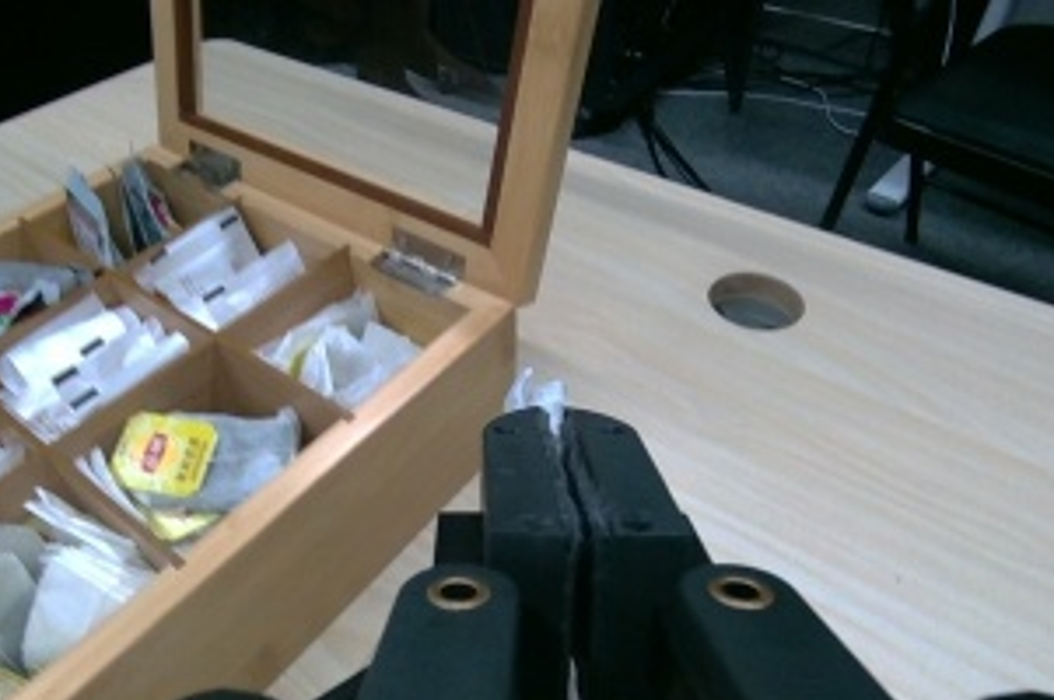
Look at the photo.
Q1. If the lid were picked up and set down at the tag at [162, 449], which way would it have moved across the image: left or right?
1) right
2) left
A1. 2

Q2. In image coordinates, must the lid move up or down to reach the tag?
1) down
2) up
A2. 1

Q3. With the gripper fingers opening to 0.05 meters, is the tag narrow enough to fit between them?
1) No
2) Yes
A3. 2

